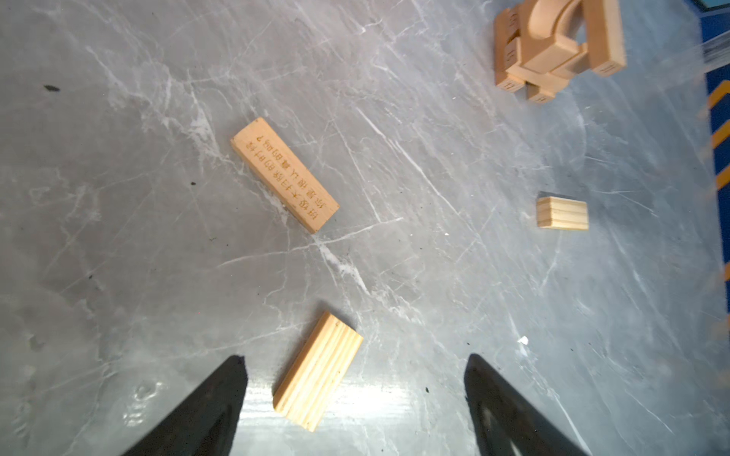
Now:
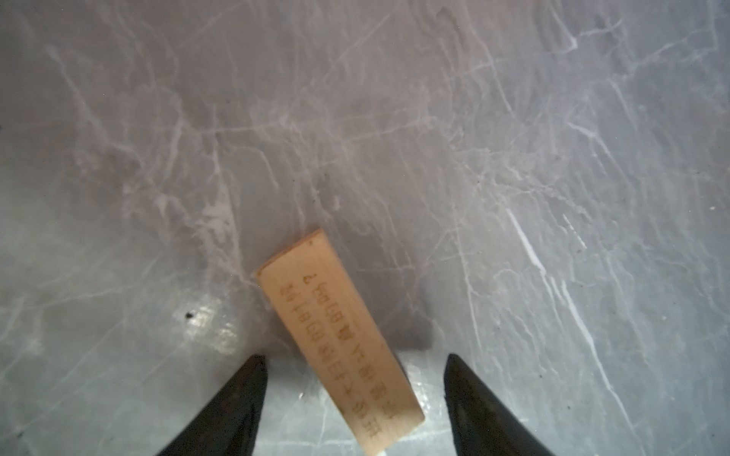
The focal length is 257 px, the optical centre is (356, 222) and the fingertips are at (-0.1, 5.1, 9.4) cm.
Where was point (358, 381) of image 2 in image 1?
[299, 189]
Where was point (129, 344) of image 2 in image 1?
[158, 206]
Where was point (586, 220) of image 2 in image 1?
[396, 109]
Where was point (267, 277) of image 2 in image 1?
[237, 139]
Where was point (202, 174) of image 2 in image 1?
[187, 104]
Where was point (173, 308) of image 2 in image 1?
[182, 180]
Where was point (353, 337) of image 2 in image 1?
[290, 166]
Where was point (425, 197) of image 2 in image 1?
[312, 105]
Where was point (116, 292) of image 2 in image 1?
[145, 175]
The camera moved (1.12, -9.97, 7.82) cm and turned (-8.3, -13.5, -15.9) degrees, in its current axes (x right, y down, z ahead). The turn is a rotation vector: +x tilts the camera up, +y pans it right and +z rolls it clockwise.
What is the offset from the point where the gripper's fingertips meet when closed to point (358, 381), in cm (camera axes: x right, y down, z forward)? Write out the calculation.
Match in image 1: (299, 189)
Lens distortion: small
Without the rotation = (299, 189) rotated by (8.3, 13.5, 15.9) degrees = (375, 145)
Shift in y = 145 - 381 = -236 px
Pixels from centre = 145 - 222 = -77 px
Depth = (focal length * move down - pixels from centre * move ahead) / shift = (257 * (-9.97) - (-77) * 7.82) / (-236) = (-2562.29 - (-602.14)) / (-236) = -1960.15 / (-236) = 8.3 cm
Right of the camera ≈ 0.1 cm
Down from the camera ≈ 4.8 cm
From the fingertips = (right, down, depth) - fingertips = (0.1, 4.8, 8.3) - (-0.1, 5.1, 9.4) = (0.2, -0.3, -1.1) cm
Would the fingertips close on that exact spot? yes
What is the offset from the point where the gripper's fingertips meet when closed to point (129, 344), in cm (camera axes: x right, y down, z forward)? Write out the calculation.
Match in image 1: (158, 206)
Lens distortion: small
Without the rotation = (158, 206) rotated by (8.3, 13.5, 15.9) degrees = (251, 132)
Shift in y = 132 - 344 = -212 px
Pixels from centre = 132 - 222 = -90 px
Depth = (focal length * move down - pixels from centre * move ahead) / shift = (257 * (-9.97) - (-90) * 7.82) / (-212) = (-2562.29 - (-703.8)) / (-212) = -1858.49 / (-212) = 8.8 cm
Right of the camera ≈ -7.8 cm
Down from the camera ≈ 3.9 cm
From the fingertips = (right, down, depth) - fingertips = (-7.8, 3.9, 8.8) - (-0.1, 5.1, 9.4) = (-7.7, -1.2, -0.6) cm
Would the fingertips close on that exact spot? no
